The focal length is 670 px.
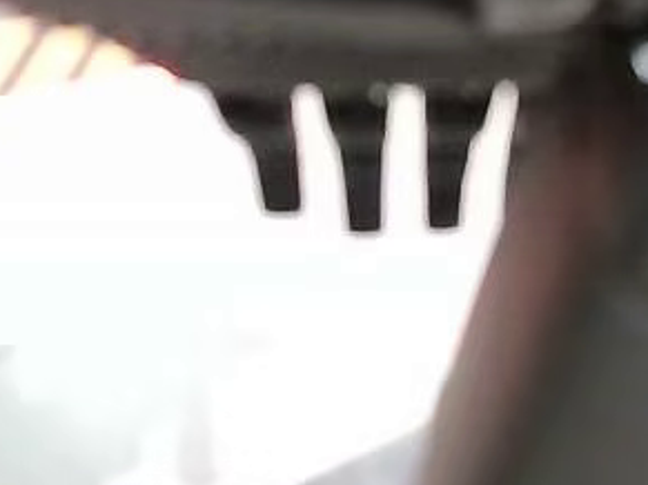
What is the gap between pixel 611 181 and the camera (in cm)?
5.1

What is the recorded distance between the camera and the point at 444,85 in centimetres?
6.6

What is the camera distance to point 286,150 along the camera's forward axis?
5.96 inches

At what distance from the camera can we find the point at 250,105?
0.13m

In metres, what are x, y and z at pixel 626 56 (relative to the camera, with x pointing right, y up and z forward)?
(0.024, 0.015, 0.052)

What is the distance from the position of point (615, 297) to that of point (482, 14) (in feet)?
0.08

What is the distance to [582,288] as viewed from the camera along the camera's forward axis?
54mm

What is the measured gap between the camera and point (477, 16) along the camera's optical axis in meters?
0.05

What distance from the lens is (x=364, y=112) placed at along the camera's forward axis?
14.3 cm

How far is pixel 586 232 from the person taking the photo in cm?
5.3

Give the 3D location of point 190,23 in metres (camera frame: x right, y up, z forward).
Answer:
(-0.011, 0.018, 0.060)

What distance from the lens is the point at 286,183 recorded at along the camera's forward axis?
0.540 feet

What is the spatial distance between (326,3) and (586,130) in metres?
0.02

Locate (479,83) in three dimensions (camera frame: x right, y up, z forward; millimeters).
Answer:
(15, 16, 66)
